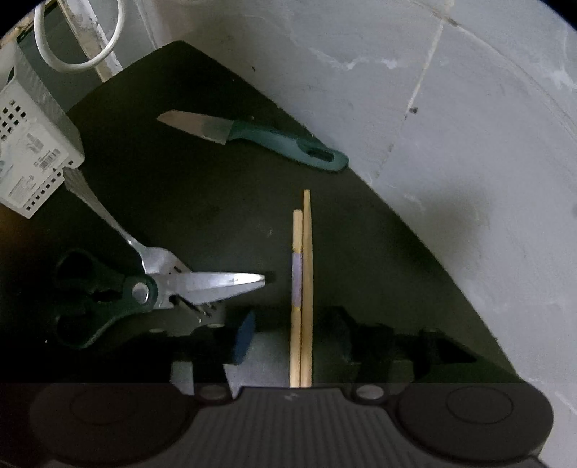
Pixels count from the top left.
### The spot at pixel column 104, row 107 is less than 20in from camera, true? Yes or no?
Yes

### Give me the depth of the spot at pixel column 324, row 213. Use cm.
20.5cm

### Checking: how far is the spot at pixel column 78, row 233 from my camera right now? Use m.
0.198m

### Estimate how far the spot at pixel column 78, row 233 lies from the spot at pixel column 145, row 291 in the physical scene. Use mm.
118mm

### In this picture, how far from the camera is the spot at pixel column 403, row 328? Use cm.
18.0cm

